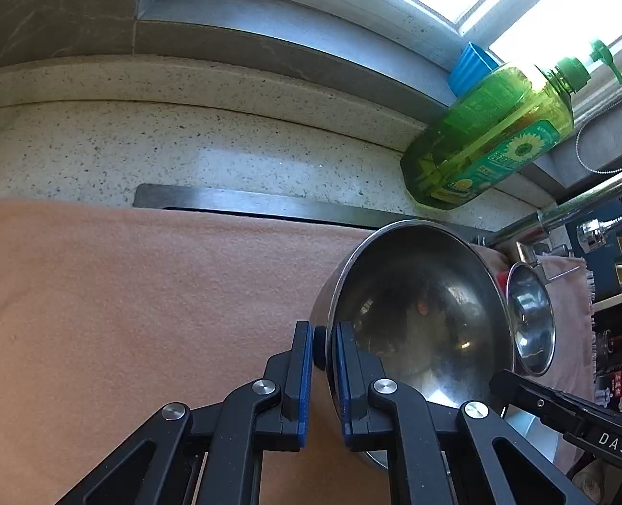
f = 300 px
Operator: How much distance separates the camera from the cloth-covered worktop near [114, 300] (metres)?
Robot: 0.140 metres.
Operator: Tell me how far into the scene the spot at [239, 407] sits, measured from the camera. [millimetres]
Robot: 70 millimetres.
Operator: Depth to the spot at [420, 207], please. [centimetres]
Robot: 32.4 centimetres.
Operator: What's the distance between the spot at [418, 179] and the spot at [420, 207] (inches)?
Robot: 1.4 inches.
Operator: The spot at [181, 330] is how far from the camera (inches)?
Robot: 5.9 inches.
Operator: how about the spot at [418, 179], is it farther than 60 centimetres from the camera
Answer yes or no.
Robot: No.
